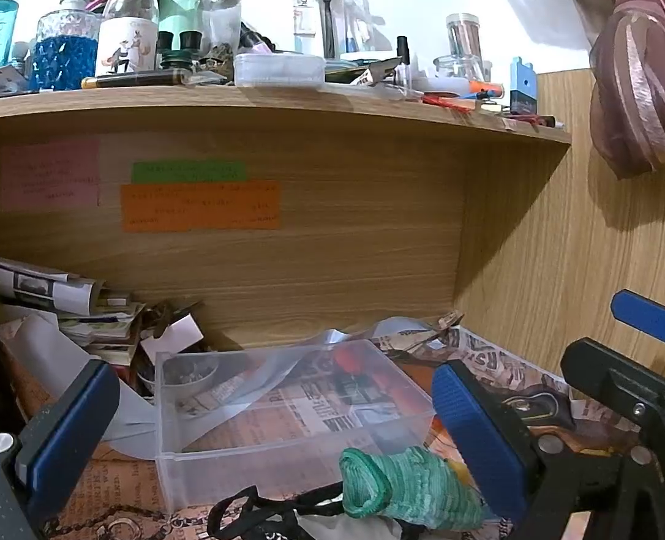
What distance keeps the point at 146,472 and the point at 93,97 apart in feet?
1.10

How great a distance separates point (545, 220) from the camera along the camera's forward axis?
45.1 cm

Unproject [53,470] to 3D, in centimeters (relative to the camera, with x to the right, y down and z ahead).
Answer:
(-5.8, 4.5, 5.6)

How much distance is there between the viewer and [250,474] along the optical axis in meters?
0.27

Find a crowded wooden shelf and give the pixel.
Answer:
(214, 111)

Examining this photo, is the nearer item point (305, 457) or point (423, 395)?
point (305, 457)

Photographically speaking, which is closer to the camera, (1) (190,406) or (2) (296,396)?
(1) (190,406)

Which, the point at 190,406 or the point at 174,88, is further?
the point at 190,406

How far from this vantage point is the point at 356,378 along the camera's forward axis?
498 mm

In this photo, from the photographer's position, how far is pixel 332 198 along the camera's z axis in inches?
20.71

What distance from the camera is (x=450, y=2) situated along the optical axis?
0.53 metres

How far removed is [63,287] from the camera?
0.977 ft

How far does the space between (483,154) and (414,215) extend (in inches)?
6.06

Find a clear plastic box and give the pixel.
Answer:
(293, 412)

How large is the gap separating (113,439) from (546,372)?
1.801 ft

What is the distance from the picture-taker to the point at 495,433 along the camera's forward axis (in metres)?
0.08

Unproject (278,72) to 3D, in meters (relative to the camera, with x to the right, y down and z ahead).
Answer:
(-0.034, -0.137, 0.233)

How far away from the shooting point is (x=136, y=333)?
390 mm

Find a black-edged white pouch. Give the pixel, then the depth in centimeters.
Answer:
(337, 534), 20.4 centimeters

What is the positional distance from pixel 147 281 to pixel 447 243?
18.87 inches
